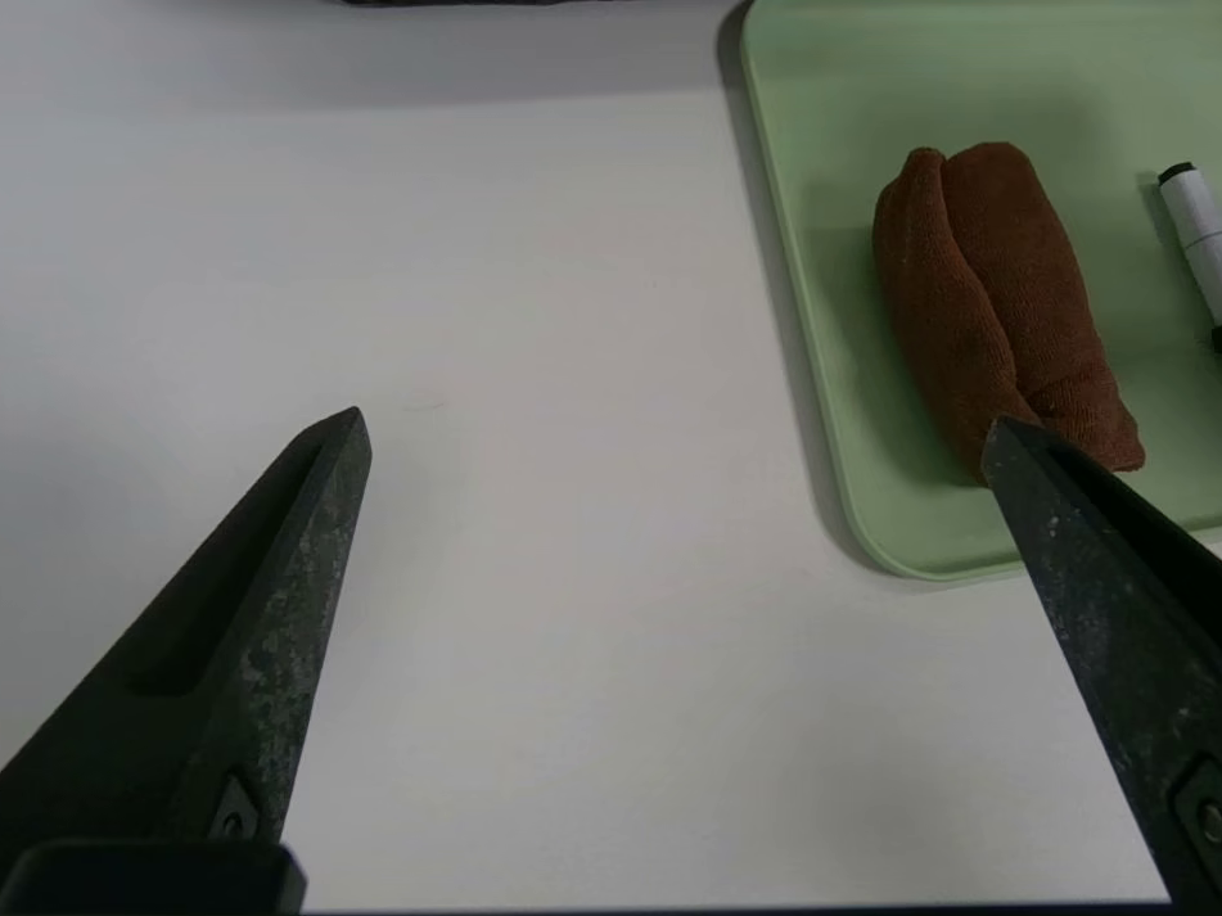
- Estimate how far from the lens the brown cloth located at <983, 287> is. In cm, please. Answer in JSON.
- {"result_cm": 29.0}
